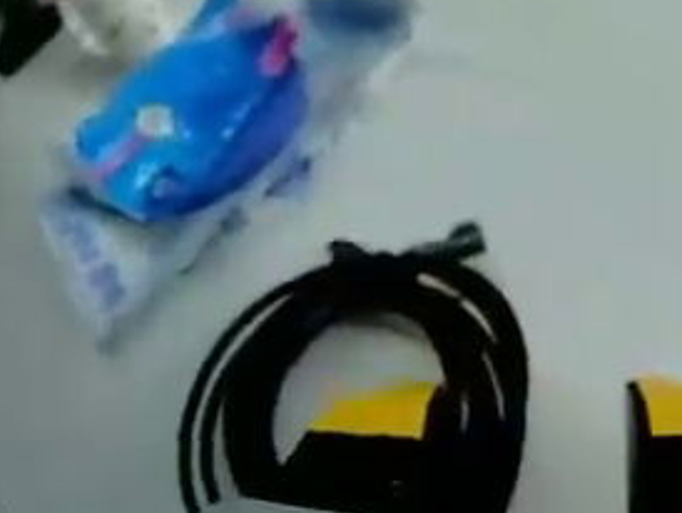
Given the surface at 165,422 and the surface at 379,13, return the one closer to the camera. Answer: The surface at 165,422 is the nearer one.
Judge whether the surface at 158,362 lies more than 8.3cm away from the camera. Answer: Yes.
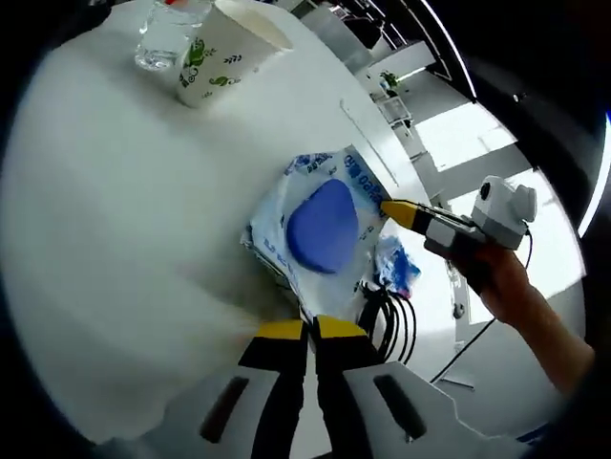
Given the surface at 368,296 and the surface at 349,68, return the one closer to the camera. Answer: The surface at 368,296 is the nearer one.
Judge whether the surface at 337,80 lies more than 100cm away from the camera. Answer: No.
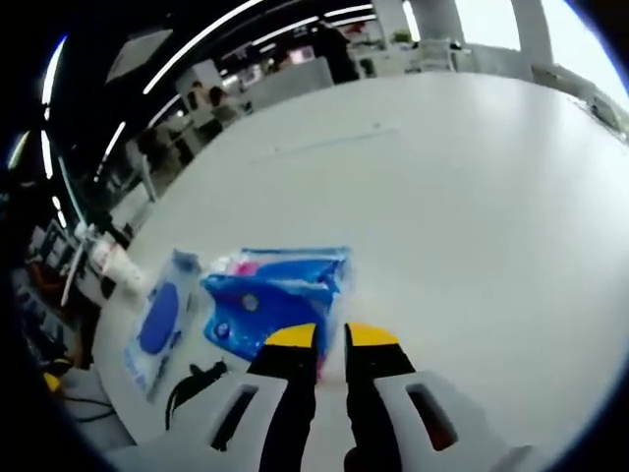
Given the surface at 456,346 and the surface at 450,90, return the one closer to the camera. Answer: The surface at 456,346 is the nearer one.
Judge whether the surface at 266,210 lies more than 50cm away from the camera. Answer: No.
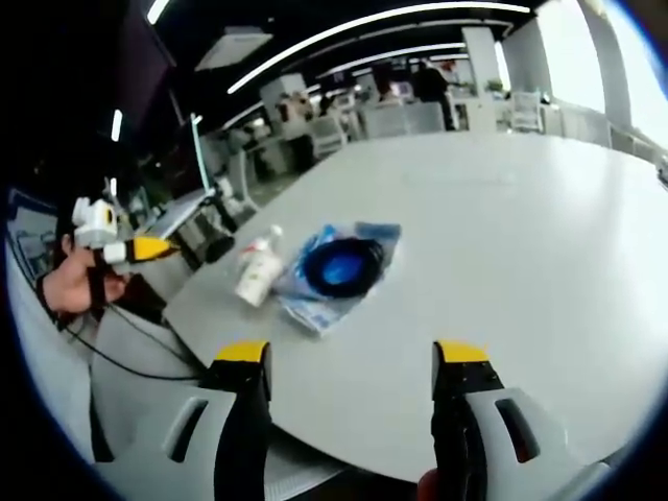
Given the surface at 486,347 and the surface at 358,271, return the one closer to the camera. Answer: The surface at 486,347 is the nearer one.
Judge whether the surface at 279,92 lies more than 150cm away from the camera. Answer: Yes.
